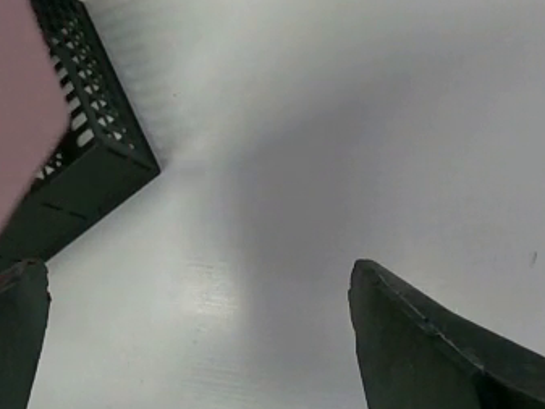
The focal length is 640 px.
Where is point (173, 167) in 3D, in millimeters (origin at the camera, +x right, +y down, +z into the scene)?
(-93, -35, 589)

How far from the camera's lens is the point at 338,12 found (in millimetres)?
551

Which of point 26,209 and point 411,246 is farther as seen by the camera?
point 26,209

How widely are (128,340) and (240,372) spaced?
0.388ft

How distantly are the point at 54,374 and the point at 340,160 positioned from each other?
0.338 meters

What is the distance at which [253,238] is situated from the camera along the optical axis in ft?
1.755

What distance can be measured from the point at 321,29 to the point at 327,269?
209 millimetres

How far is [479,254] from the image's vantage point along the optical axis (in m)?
0.454

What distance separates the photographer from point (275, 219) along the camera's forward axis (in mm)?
530

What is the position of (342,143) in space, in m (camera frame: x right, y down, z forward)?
(0.055, -0.050, 0.520)

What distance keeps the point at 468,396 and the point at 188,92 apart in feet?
1.797

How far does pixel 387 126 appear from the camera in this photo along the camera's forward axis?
506 millimetres

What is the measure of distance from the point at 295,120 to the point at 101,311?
253mm

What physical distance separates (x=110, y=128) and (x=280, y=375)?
0.257m

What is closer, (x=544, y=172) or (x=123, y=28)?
(x=544, y=172)

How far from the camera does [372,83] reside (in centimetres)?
52.1

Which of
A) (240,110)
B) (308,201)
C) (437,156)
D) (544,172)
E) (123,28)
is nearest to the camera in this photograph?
(544,172)

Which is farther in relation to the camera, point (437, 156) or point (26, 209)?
point (26, 209)

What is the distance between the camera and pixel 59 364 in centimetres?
59.4

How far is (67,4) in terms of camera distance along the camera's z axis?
25.46 inches

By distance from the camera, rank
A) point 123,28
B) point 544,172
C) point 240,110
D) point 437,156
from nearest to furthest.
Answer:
point 544,172 < point 437,156 < point 240,110 < point 123,28

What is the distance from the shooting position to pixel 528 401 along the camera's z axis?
70mm

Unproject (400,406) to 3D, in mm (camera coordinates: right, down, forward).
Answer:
(21, 34, 110)
